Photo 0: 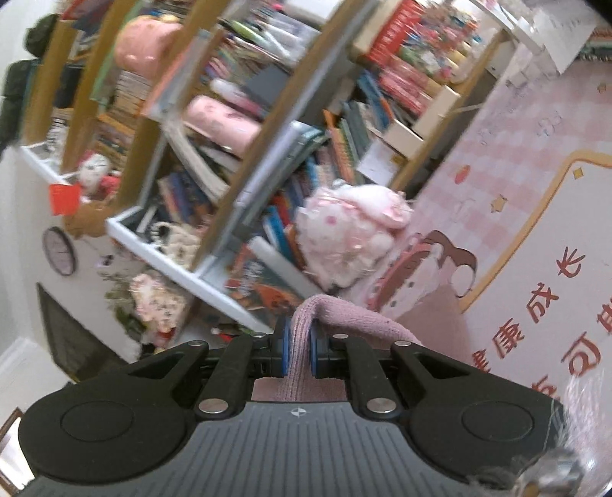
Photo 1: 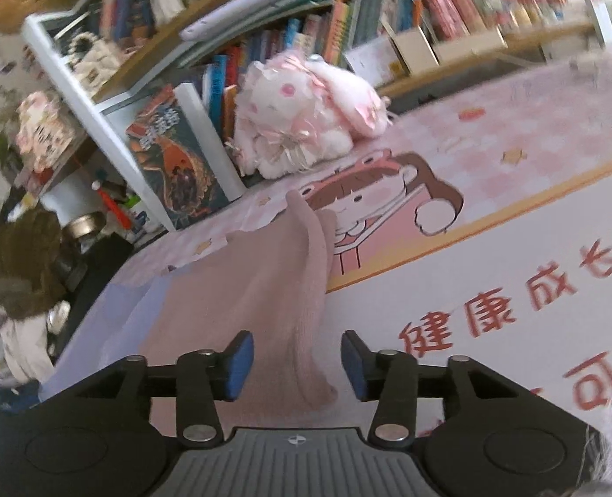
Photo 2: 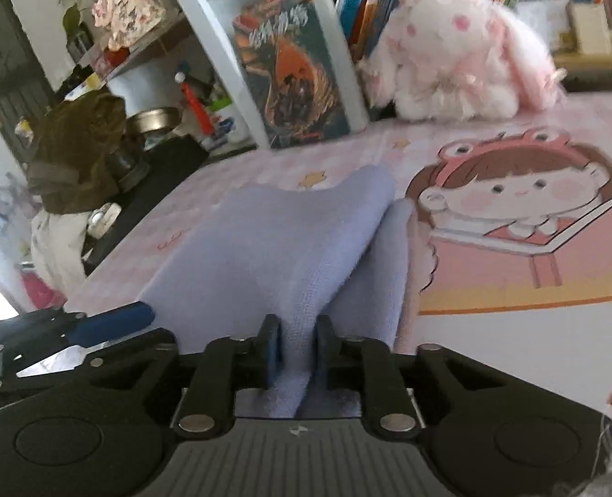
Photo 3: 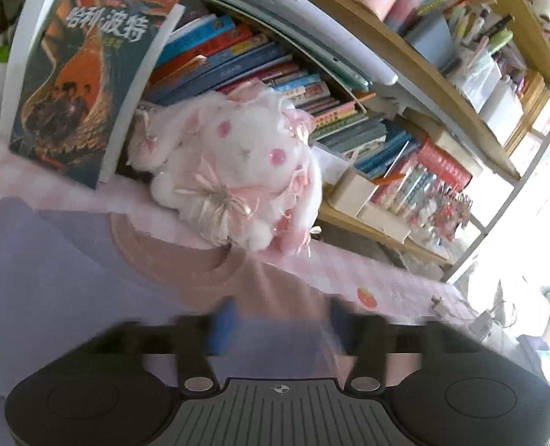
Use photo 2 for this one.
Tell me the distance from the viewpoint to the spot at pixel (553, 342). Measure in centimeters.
Its depth is about 13.1 cm.
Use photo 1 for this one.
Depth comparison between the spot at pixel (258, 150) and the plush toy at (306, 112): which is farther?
The spot at pixel (258, 150) is further away.
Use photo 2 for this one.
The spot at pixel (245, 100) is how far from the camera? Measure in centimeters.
It's roughly 52.2 cm from the lens.
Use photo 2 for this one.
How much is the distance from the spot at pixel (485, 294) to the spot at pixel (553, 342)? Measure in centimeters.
I'd say 5.1 cm.
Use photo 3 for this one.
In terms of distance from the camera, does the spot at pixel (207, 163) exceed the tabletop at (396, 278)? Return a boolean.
False
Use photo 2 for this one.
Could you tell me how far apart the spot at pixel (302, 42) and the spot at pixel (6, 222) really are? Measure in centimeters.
Straight line: 249.5 cm.
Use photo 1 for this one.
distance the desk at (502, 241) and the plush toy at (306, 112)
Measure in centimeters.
Best guess: 31.3 cm.
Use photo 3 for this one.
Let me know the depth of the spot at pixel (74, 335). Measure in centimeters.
14.5 cm, roughly.
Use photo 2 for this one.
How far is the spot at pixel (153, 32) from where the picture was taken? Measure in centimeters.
Close to 51.0 cm.
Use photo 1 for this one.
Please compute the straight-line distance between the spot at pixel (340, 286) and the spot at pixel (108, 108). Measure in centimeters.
Best guess: 60.9 cm.
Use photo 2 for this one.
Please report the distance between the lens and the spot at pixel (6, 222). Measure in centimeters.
172.3 cm.
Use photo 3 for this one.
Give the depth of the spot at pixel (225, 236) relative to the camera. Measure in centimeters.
Depth: 31.0 cm.
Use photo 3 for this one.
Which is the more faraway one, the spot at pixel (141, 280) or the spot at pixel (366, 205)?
The spot at pixel (366, 205), I'd say.
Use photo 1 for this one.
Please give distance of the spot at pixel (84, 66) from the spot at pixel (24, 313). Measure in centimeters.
56.5 cm or so.
